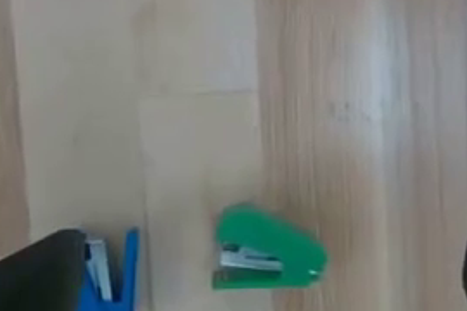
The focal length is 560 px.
**Where should a text box go to avoid covering the blue stapler remover at (108, 291), left or right?**
Right.

**Starting from the centre of the picture, which direction leads away from the blue stapler remover at (108, 291), left or right?**
Right.

